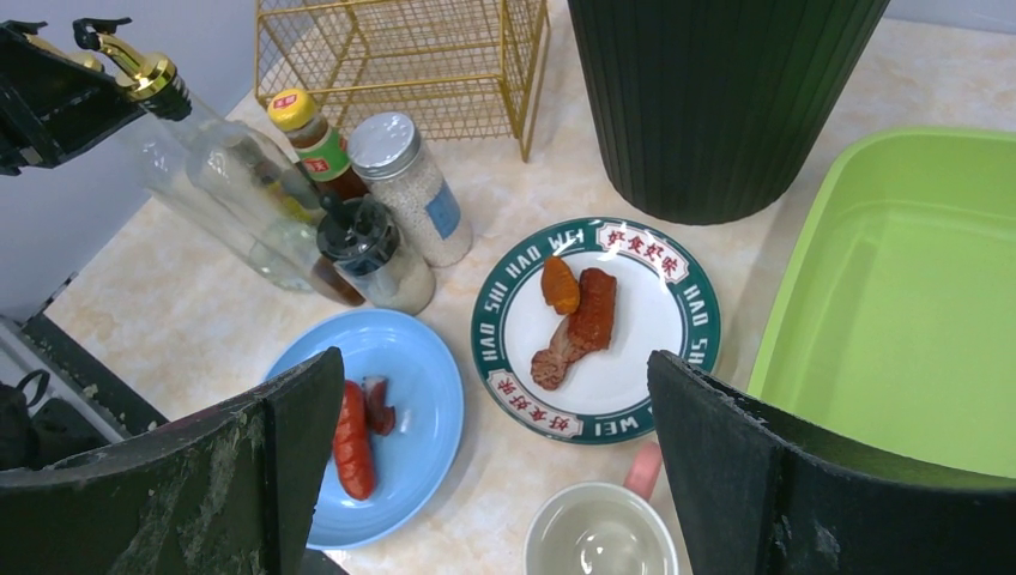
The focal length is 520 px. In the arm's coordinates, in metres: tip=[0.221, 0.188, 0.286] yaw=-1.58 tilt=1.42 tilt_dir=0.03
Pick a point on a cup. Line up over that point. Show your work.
Cup: pixel (598, 530)
Where the gripper would land: (568, 481)
Offset right in the image ~ 0.011 m
Offset up in the image ~ -0.019 m
Image right, in the arm's axes = (cos(yaw), sin(yaw)) = (cos(-1.58), sin(-1.58)) = (-0.009, -1.000)
Image up, in the arm's axes = (-sin(yaw), cos(yaw)) = (1.000, -0.009)
Move = offset right * image right + offset up * image up = 0.011 * (-0.009, -1.000) + (-0.019) * (1.000, -0.009) = (-0.019, -0.011) m
Target = tip + move = (0.221, 0.188) + (-0.019, -0.011) = (0.202, 0.177) m
Length of the move = sqrt((-0.019)**2 + (-0.011)**2) = 0.022 m
Already lined up (within 0.02 m)? 0.022 >= 0.02, so no
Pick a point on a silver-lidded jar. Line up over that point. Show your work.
Silver-lidded jar: pixel (397, 168)
Where the gripper would land: (568, 481)
Offset right in the image ~ -0.109 m
Offset up in the image ~ 0.221 m
Image right, in the arm's axes = (cos(yaw), sin(yaw)) = (cos(-1.58), sin(-1.58)) = (-0.009, -1.000)
Image up, in the arm's axes = (-sin(yaw), cos(yaw)) = (1.000, -0.009)
Move = offset right * image right + offset up * image up = -0.109 * (-0.009, -1.000) + 0.221 * (1.000, -0.009) = (0.222, 0.107) m
Target = tip + move = (0.221, 0.188) + (0.222, 0.107) = (0.443, 0.295) m
Length of the move = sqrt(0.222**2 + 0.107**2) = 0.246 m
Already lined up (within 0.02 m)? 0.246 >= 0.02, so no
